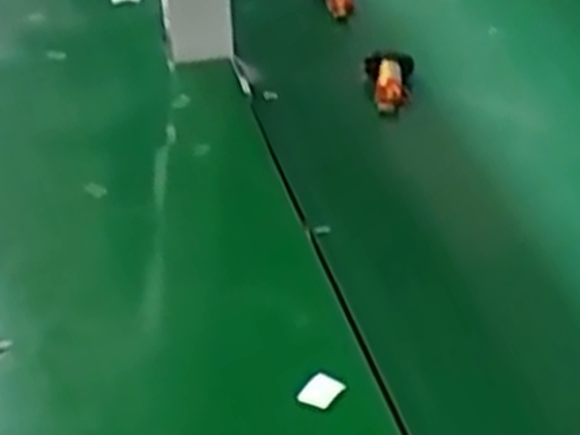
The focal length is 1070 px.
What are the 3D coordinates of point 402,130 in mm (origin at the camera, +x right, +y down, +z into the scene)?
(74, -57, 703)

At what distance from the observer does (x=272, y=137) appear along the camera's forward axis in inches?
27.13

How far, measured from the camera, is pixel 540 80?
75.1 centimetres

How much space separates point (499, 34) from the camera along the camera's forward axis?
31.78 inches

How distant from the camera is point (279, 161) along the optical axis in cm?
67.6

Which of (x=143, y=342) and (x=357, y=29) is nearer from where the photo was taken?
(x=143, y=342)

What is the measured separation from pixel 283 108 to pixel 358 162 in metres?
0.063

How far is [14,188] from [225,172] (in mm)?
120

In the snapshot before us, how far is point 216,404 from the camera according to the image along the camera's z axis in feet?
1.584

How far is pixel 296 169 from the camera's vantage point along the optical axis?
674mm

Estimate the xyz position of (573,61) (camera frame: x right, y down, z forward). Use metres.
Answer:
(0.206, -0.113, 0.764)

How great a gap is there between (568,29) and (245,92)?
26.7 cm

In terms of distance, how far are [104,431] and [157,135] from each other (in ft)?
0.787

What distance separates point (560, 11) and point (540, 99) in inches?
5.07

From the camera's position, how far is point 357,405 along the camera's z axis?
49.5cm

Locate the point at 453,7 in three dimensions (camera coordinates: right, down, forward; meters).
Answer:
(0.127, -0.164, 0.828)

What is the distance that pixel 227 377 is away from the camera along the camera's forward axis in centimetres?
49.3

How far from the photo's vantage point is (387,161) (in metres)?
0.688

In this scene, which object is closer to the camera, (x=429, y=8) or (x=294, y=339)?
(x=294, y=339)

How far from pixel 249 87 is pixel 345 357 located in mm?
255
